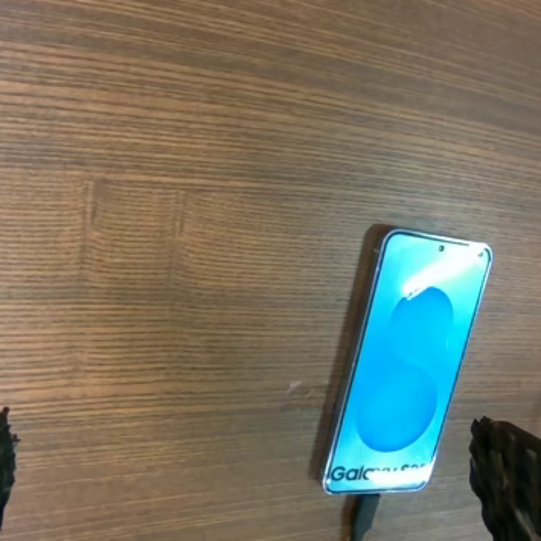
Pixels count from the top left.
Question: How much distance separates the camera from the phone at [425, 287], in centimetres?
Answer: 25.3

